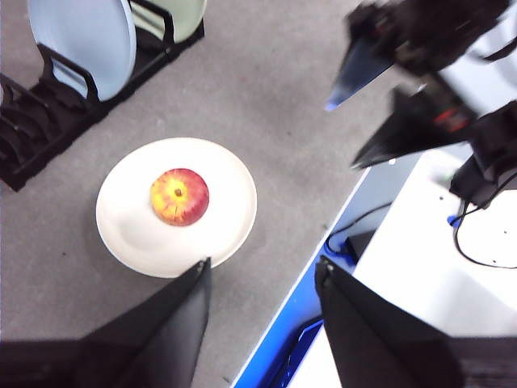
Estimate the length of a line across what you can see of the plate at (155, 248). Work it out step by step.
Actual size ≈ 20.0 cm
Opposite edges: (97, 228), (253, 185)
Size in the image = √((253 - 97)² + (228 - 185)²) = 162 px
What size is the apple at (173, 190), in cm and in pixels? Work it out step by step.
Actual size ≈ 7.3 cm
Opposite edges: (159, 176), (199, 217)
Size in the image = √((199 - 159)² + (217 - 176)²) = 57 px
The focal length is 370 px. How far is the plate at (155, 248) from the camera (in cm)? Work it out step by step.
Depth = focal length · actual size / size in the image = 370 · 20.0 / 162 = 45.7 cm
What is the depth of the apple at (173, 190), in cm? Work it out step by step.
Depth = focal length · actual size / size in the image = 370 · 7.3 / 57 = 47.4 cm
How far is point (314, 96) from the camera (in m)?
0.60
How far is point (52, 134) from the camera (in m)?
0.51
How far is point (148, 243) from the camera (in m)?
0.46
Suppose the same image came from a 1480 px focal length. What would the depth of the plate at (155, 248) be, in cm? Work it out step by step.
Depth = focal length · actual size / size in the image = 1480 · 20.0 / 162 = 182.7 cm
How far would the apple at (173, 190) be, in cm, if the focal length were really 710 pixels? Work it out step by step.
Depth = focal length · actual size / size in the image = 710 · 7.3 / 57 = 90.9 cm
